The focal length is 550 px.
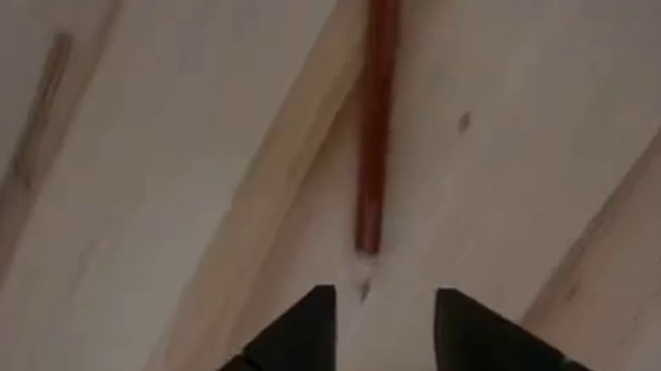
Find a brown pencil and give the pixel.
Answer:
(377, 82)

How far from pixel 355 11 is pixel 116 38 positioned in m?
0.057

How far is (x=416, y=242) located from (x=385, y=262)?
0.034ft

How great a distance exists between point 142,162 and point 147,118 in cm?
1.2

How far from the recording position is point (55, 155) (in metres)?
0.141

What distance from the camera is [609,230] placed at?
158 millimetres

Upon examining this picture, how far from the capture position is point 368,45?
0.452 ft

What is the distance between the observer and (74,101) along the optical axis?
0.137 metres

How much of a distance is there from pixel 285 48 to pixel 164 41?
29 millimetres

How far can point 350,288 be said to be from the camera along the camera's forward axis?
158 millimetres

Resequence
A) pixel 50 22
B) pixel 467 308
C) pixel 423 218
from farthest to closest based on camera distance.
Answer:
pixel 423 218 > pixel 50 22 > pixel 467 308

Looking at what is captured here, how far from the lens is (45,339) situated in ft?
0.511

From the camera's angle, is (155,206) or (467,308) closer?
(467,308)

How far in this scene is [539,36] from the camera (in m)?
0.140

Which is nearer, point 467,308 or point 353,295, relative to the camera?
point 467,308

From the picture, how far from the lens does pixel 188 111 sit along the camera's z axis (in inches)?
5.51

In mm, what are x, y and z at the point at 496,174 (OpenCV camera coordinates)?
(45, -3, 150)

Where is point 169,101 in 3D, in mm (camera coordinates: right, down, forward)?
(-40, -21, 139)
